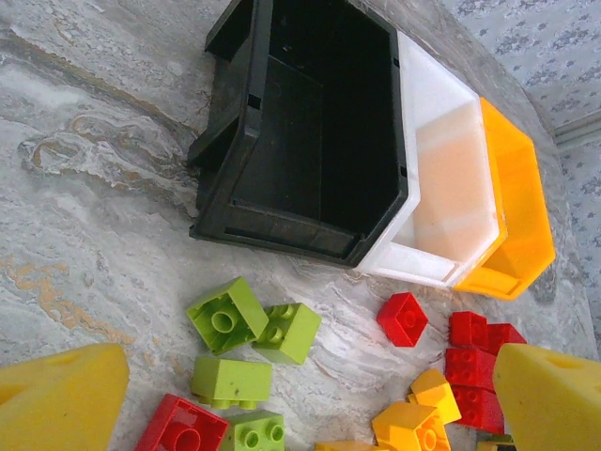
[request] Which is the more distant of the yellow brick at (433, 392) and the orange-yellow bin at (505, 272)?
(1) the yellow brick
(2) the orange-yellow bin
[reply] 2
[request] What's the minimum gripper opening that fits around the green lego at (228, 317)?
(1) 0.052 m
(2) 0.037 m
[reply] 2
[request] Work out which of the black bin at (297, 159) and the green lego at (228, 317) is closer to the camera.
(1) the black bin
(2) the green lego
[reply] 2
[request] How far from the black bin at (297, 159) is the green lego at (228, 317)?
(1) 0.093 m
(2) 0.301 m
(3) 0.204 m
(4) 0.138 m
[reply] 4
